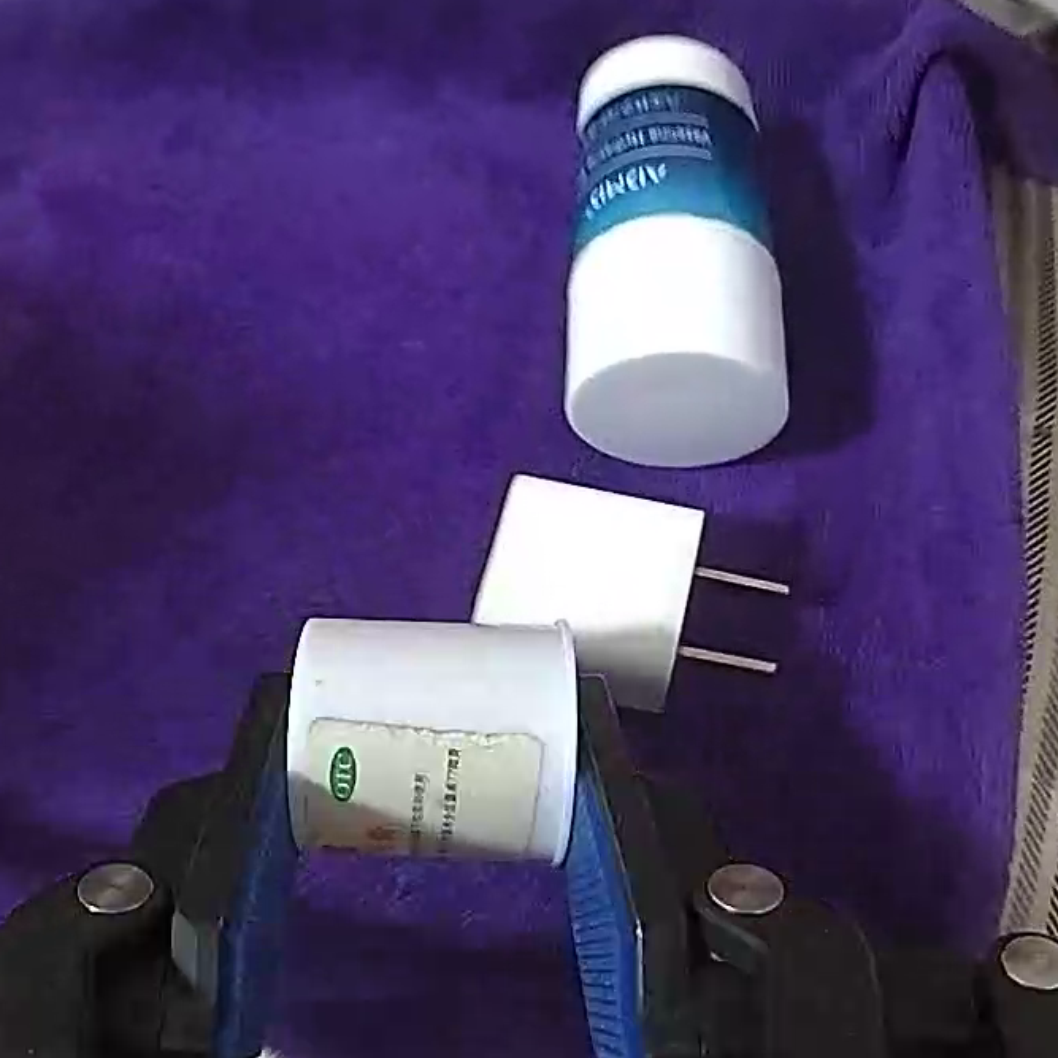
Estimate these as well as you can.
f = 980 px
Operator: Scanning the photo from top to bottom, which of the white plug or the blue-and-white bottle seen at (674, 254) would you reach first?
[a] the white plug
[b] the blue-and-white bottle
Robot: b
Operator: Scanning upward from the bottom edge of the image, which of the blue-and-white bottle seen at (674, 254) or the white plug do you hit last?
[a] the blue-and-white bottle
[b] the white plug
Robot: a
